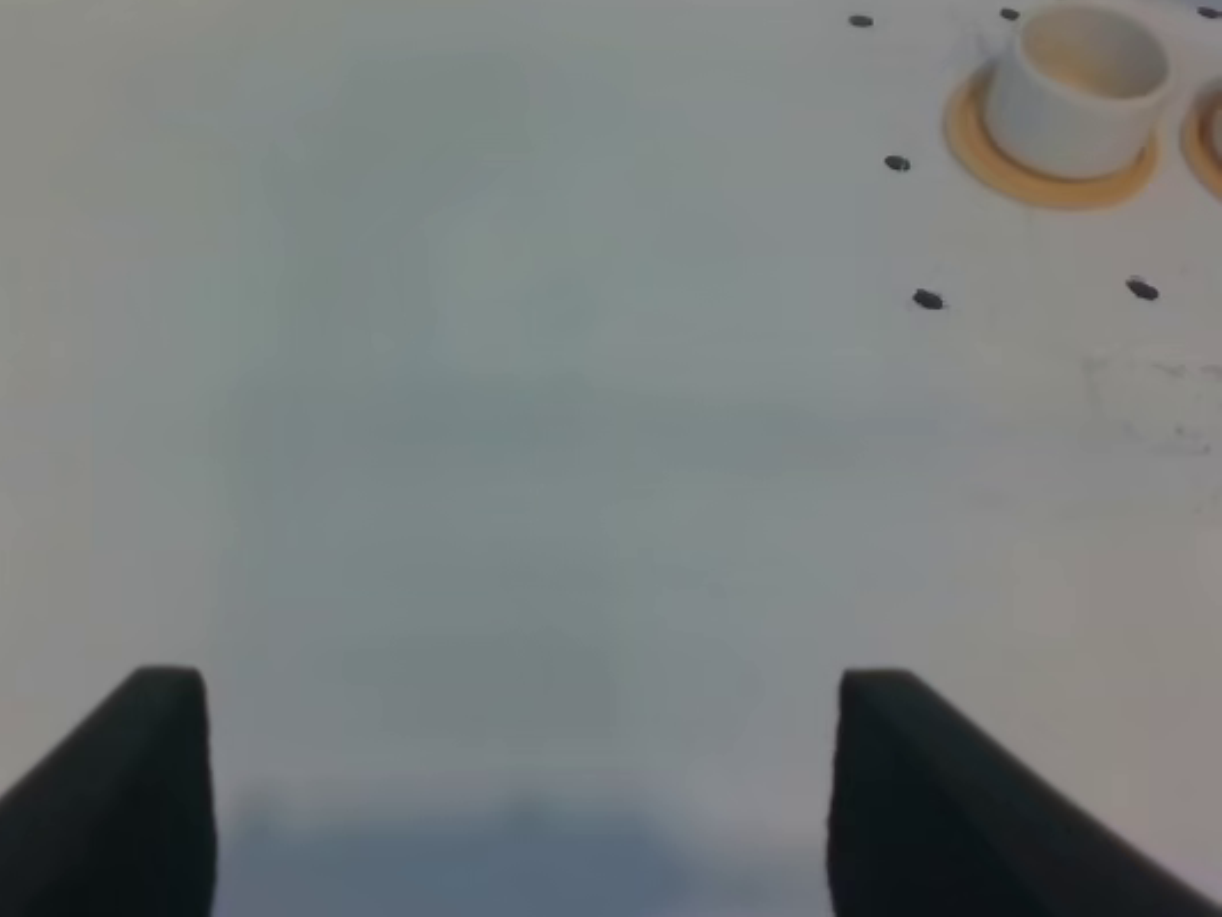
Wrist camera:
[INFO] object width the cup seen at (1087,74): 5 centimeters
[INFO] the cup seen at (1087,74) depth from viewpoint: 44 centimeters
